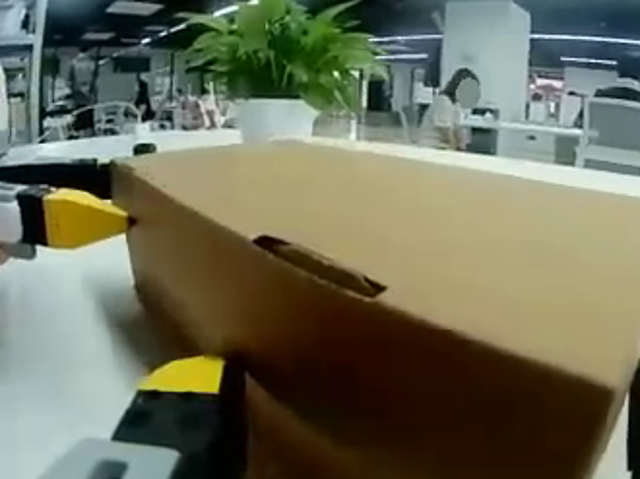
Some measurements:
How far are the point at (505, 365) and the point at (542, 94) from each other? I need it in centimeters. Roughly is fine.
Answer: 533 cm
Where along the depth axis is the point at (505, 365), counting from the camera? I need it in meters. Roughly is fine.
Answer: 0.06 m
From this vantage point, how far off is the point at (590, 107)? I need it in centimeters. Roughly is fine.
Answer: 189 cm
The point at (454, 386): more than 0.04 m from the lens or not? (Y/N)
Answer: Y
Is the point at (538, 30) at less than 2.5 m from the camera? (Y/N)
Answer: N
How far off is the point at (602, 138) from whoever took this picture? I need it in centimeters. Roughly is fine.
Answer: 191 cm
